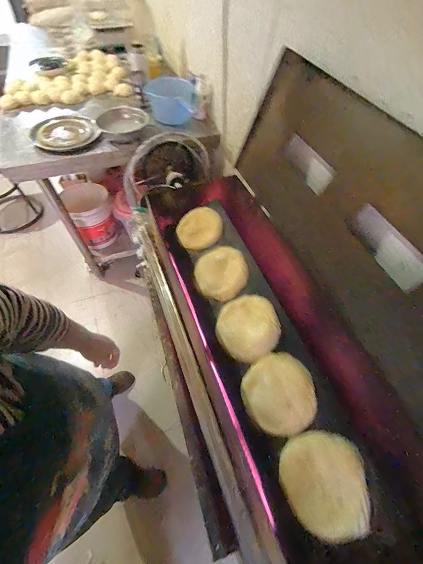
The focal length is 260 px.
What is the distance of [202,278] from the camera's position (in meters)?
0.635

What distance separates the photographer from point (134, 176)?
3.130ft

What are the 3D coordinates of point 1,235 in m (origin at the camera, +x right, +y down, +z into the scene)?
(-1.366, -0.303, 1.660)

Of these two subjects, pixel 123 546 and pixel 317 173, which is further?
pixel 123 546

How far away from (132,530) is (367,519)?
3.331 feet

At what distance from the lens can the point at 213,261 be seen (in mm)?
643

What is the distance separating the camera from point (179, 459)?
3.639 ft

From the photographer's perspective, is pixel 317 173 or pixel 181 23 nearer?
pixel 317 173

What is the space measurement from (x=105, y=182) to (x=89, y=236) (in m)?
0.513

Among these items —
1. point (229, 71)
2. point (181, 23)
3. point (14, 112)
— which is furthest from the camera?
point (181, 23)

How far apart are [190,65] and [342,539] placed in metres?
1.728

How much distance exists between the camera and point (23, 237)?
1.672m

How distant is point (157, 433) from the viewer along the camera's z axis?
118.4 centimetres

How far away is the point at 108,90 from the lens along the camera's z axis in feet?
3.773

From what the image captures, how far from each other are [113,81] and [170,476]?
175.7cm

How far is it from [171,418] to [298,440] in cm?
90.8

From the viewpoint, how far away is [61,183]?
5.050 ft

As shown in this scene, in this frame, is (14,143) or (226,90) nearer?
(226,90)

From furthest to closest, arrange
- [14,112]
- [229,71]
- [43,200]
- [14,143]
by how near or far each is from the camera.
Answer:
[43,200]
[14,112]
[14,143]
[229,71]

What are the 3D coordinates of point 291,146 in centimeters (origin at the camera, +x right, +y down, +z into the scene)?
(19.2, -32.6, 61.3)

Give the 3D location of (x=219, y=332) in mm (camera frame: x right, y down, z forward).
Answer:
(18, 111, 559)

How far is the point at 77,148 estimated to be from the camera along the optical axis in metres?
0.924

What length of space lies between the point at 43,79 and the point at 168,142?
0.746 m
